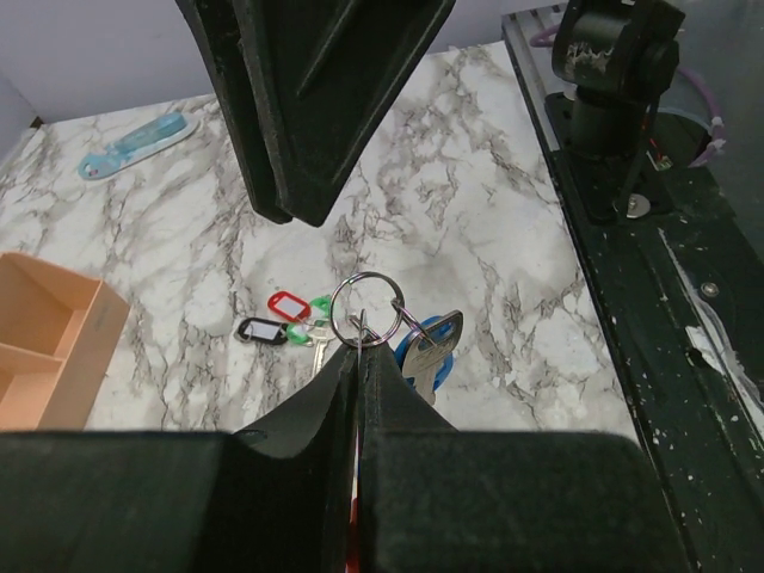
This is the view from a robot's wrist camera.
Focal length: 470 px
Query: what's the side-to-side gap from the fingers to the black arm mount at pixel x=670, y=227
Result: 248 mm to the right.
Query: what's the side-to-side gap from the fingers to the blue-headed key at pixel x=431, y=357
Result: 22 mm to the right.
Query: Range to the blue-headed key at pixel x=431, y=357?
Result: Around 152 mm.
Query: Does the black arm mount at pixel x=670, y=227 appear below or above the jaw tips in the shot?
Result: Above.
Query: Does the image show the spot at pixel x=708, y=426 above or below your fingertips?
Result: Below.
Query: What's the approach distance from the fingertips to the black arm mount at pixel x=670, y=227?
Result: Around 209 mm.
